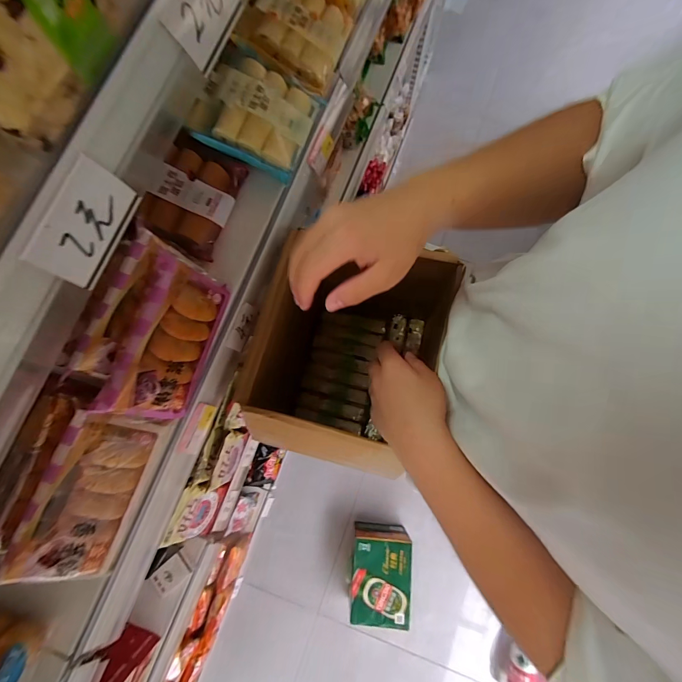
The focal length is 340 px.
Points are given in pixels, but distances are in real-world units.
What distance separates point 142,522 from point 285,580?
108.5 cm

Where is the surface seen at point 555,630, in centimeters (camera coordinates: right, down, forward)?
(17.1, 23.0, 26.7)

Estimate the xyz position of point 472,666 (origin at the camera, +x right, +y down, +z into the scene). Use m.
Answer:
(0.476, 1.179, 1.217)

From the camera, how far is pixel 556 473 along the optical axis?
0.693 ft

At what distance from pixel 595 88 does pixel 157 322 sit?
2.550 m

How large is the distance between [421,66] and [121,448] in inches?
75.26

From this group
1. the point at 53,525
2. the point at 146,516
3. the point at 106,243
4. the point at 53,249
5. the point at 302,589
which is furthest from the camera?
the point at 302,589

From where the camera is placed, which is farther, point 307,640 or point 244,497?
point 307,640

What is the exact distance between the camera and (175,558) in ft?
2.444

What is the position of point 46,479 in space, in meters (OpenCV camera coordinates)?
(-0.302, 0.142, 0.345)

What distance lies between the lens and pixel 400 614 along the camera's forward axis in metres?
1.115

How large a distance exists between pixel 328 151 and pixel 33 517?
61.5 centimetres

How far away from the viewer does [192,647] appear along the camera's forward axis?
1.009m

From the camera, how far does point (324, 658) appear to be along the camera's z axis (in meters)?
1.586

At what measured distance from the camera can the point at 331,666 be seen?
5.245ft

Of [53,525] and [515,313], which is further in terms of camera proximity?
[53,525]

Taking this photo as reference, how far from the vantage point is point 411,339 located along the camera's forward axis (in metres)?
0.663

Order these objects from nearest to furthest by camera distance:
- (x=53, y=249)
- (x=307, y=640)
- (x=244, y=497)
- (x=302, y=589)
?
(x=53, y=249) → (x=244, y=497) → (x=302, y=589) → (x=307, y=640)

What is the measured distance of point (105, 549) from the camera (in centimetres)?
38.1

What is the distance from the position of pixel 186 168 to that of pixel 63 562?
0.485m

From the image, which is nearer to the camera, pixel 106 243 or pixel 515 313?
pixel 106 243

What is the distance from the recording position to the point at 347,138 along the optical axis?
919 mm

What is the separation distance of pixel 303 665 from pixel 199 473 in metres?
1.464
